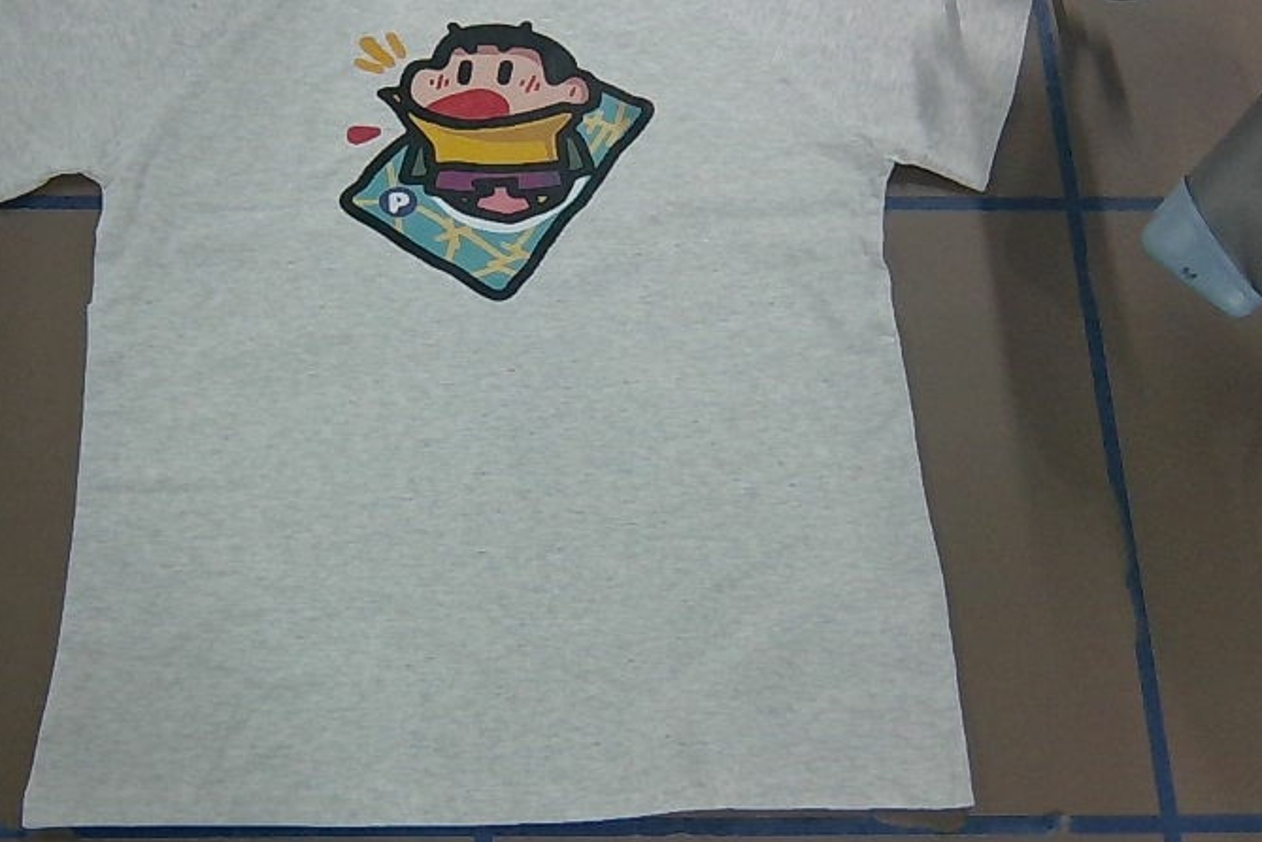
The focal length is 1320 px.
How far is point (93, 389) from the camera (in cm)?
85.0
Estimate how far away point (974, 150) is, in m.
0.913
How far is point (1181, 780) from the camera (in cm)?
76.9
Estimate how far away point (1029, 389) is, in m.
0.855
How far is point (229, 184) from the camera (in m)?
0.897
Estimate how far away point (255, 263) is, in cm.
88.1
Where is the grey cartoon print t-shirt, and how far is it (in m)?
(495, 397), 0.847 m
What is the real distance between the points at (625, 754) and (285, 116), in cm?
48.1
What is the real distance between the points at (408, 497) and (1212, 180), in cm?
49.7
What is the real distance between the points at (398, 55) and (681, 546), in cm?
39.7
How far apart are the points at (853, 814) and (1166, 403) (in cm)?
33.9
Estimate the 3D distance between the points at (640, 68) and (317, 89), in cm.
22.8
